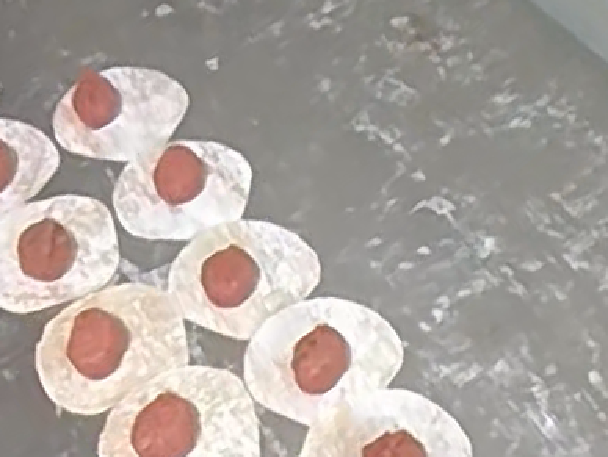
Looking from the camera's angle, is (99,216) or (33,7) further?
(33,7)

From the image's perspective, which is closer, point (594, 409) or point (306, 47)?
point (594, 409)

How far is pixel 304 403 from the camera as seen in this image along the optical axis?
565 mm

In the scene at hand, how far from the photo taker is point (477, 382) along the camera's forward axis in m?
0.576

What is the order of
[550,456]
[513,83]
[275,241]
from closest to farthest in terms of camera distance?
1. [550,456]
2. [275,241]
3. [513,83]

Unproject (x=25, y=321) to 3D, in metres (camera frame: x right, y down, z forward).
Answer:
(-0.163, 0.055, 0.592)

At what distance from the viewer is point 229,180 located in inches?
25.88

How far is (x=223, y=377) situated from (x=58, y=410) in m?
0.093

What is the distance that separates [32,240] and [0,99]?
0.126m

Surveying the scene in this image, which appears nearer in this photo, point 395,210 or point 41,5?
point 395,210

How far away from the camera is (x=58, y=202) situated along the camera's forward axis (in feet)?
2.118

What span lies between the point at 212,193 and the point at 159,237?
0.047 m

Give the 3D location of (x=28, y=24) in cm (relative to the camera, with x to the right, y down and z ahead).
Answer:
(-20.0, -14.9, 74.4)

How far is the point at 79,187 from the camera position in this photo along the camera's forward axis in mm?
652

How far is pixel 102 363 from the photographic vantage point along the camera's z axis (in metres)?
0.571

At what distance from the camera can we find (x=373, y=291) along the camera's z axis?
610 mm

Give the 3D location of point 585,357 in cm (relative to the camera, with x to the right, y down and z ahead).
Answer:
(16.6, 7.6, 58.6)

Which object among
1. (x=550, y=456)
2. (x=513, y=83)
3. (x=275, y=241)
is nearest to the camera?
(x=550, y=456)

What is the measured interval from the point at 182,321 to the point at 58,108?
7.32 inches

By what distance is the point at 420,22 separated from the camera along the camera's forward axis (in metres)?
0.749

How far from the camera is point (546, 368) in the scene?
1.907ft

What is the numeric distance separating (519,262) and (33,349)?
299 mm
